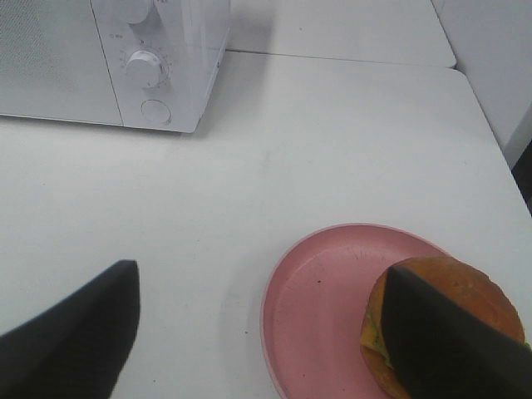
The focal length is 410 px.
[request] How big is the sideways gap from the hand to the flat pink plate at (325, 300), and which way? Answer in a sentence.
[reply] In the left-right direction, the flat pink plate at (325, 300) is displaced from the claw by 5.9 cm right.
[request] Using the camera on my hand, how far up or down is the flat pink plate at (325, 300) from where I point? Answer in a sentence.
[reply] In tool coordinates, the vertical delta from the gripper's pointing axis to the flat pink plate at (325, 300) is 16.5 cm down.
